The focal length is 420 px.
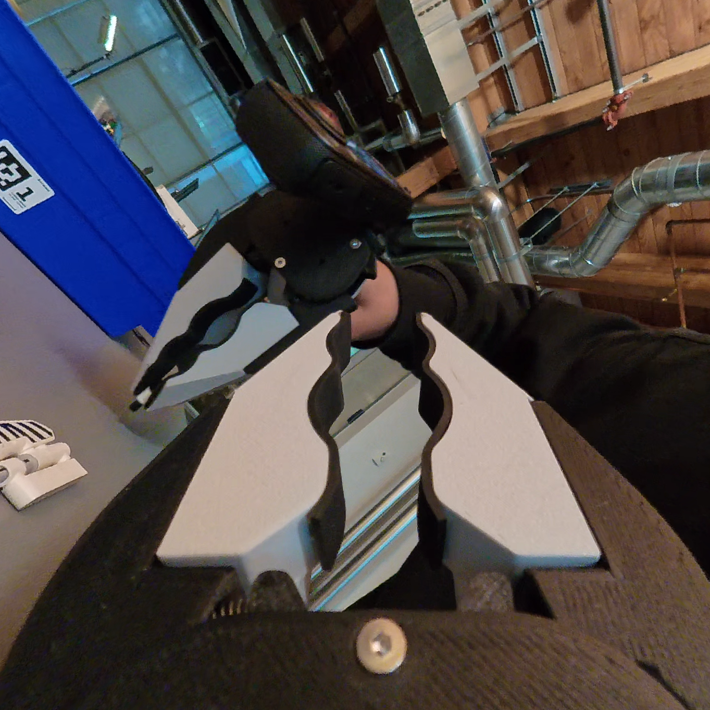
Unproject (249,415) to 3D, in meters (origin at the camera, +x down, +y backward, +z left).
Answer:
(0.013, -0.092, 0.022)

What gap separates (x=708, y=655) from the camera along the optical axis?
4.9 cm

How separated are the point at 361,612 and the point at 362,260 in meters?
0.194

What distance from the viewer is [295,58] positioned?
13.144ft

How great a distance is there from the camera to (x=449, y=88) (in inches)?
97.72

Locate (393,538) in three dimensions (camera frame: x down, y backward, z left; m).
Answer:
(1.342, -3.047, -0.305)

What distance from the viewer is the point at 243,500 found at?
0.242ft

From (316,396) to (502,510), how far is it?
4.7cm

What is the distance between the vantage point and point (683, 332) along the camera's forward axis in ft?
1.070

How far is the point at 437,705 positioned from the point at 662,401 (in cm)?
31.2

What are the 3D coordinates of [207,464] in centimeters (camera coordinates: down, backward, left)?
(2.1, -8.1, 2.7)

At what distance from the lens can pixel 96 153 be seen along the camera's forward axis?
0.328 m

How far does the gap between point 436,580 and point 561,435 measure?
0.228m

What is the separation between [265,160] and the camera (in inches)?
6.26

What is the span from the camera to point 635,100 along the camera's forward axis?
2.063m

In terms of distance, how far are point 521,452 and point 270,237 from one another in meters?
0.194

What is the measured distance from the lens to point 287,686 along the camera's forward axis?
47 millimetres
